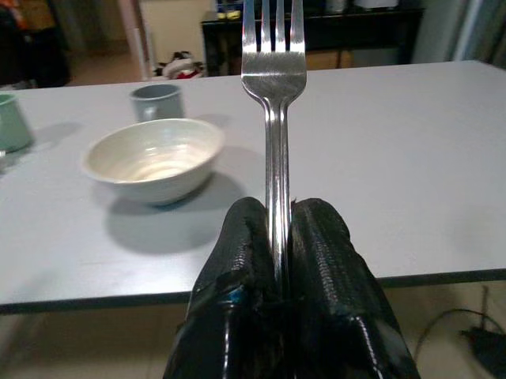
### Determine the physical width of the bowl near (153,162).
Approximately 14.0cm.

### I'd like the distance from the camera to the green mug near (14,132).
Approximately 48.6cm.

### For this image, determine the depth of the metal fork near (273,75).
Approximately 11.8cm.

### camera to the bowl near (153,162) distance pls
Approximately 39.8cm.

